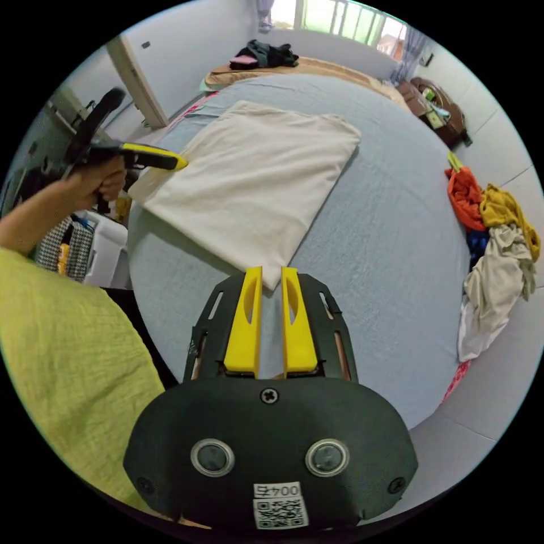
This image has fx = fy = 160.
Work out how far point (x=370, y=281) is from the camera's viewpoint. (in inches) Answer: I'd estimate 10.7 in.
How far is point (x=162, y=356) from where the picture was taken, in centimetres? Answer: Point (x=162, y=356) sits about 25.7 cm away.
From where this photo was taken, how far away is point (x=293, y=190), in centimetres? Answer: 28.5 cm or so.
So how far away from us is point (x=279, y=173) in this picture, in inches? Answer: About 11.4 in from the camera.
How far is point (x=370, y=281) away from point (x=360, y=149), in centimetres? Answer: My estimate is 36.4 cm.
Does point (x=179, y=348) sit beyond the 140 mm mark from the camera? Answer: Yes.
